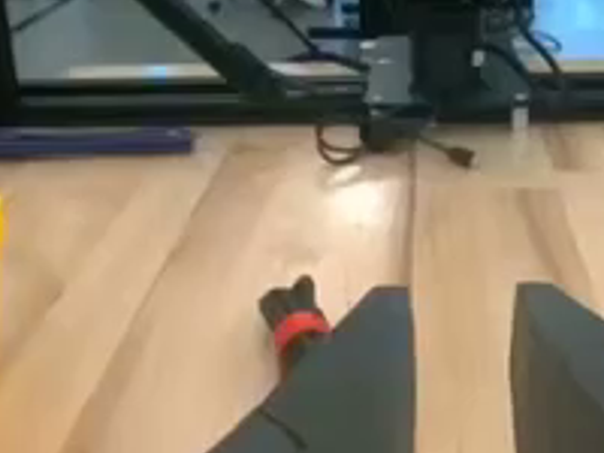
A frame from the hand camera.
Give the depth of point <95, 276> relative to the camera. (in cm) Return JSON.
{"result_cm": 55.0}
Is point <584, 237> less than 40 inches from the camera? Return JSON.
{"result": true}
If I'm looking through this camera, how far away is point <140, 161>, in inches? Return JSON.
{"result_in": 28.1}
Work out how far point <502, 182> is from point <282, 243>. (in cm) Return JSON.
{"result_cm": 16.4}
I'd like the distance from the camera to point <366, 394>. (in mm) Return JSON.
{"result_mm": 77}
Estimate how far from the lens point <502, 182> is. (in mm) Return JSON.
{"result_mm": 641}
